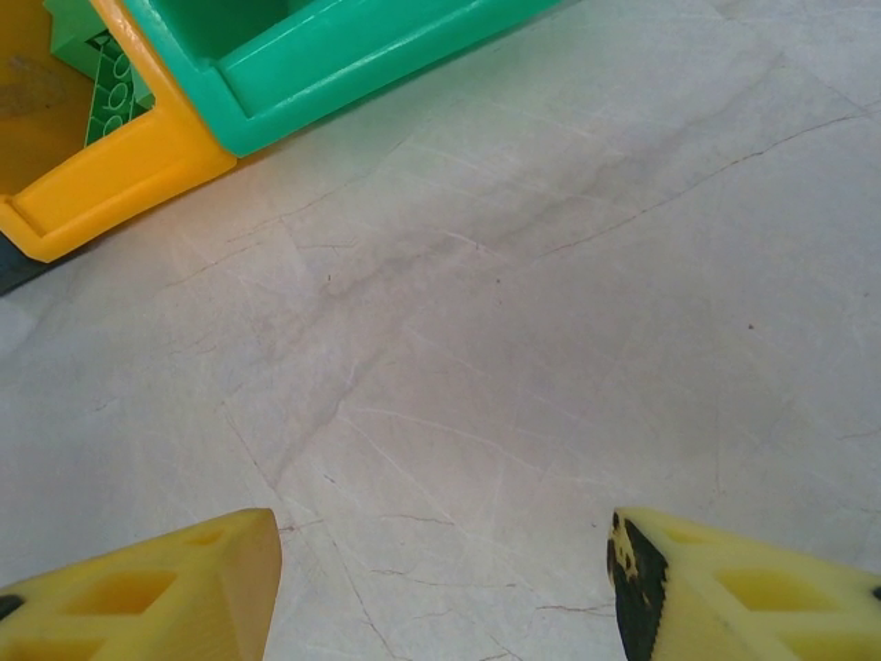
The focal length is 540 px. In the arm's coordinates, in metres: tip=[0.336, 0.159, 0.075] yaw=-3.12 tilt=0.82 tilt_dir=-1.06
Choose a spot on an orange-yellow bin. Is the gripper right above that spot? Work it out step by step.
Orange-yellow bin: pixel (69, 192)
Where the gripper would land: (546, 509)
Error right in the picture: about -0.172 m
Error up in the picture: about 0.119 m
Picture right, in the arm's axes = (cos(yaw), sin(yaw)) = (cos(-3.12), sin(-3.12)) = (-1.000, -0.022)
Picture up, in the arm's axes = (-sin(yaw), cos(yaw)) = (0.022, -1.000)
Move = error right * picture right + error up * picture up = -0.172 * (-1.000, -0.022) + 0.119 * (0.022, -1.000) = (0.175, -0.115) m
New position = tip + move = (0.336, 0.159) + (0.175, -0.115) = (0.511, 0.044) m
Length of the move = sqrt(0.175^2 + (-0.115)^2) = 0.209 m
Lined up (within 0.02 m)? 0.209 >= 0.02, so no
